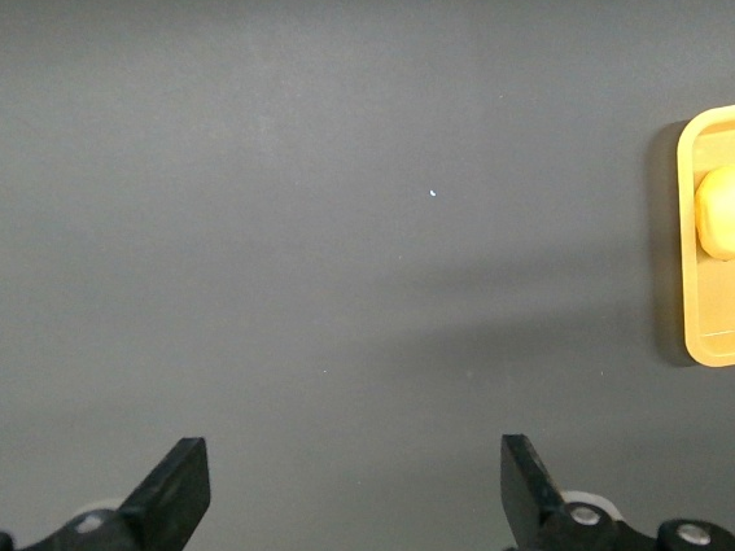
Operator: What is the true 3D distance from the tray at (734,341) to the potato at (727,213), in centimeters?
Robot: Estimated: 15.4 centimeters.
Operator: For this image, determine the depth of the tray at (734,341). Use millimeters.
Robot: Somewhere near 519 millimeters.
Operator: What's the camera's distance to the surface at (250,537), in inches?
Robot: The surface at (250,537) sits about 23.9 inches away.
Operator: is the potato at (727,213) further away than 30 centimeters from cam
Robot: Yes.
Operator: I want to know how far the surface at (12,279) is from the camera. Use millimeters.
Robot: That's 550 millimeters.
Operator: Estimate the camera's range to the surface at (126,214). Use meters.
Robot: Close to 0.529 meters.
